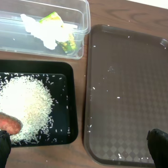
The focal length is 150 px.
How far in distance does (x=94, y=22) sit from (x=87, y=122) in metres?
0.342

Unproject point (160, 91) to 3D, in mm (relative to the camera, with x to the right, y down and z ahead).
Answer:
(217, 21, 439)

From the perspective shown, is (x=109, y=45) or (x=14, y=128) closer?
(x=14, y=128)

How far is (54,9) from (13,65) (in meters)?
0.194

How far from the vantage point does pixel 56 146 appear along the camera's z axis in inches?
12.25

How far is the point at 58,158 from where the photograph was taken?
302 millimetres

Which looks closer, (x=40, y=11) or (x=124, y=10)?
(x=40, y=11)

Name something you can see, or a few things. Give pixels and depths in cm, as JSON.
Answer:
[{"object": "tissue", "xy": [44, 32], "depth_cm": 33.9}, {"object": "wrapper", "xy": [52, 18], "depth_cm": 41.3}]

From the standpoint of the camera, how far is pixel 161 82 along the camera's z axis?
0.456m

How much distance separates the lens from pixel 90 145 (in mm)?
327

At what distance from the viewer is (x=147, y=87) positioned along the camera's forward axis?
435 millimetres

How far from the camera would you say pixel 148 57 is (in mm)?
489

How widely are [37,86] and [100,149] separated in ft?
0.672

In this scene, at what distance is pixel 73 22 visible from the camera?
1.438ft

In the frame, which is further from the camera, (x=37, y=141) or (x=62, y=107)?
(x=62, y=107)

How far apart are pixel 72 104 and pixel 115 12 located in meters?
0.404

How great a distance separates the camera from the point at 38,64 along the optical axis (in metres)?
0.357

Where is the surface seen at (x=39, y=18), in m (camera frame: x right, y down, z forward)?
(-0.129, -0.188, 0.431)
